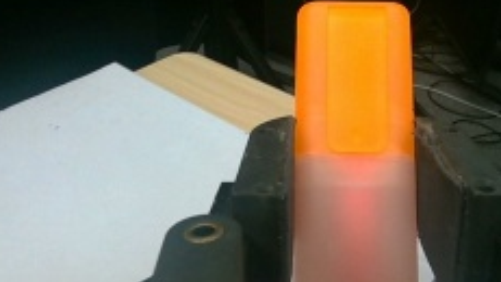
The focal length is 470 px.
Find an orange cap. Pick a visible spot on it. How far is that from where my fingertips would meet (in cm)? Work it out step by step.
Where the fingertips would meet: at (350, 156), depth ≈ 11.2 cm
Orange cap: at (354, 70), depth ≈ 9.4 cm
Forward = object depth − fingertip depth = 9.4 − 11.2 = -1.8 cm
Right of the fingertips ≈ -0.1 cm
Down from the fingertips ≈ -1.8 cm
Distance = √(forward² + right² + down²) = √((-1.8)² + (-0.1)² + (-1.8)²) = 2.5 cm
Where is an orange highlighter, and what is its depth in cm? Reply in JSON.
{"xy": [354, 261], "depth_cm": 8.6}
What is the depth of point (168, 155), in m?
0.394
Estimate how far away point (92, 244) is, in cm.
31.7
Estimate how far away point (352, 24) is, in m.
0.096
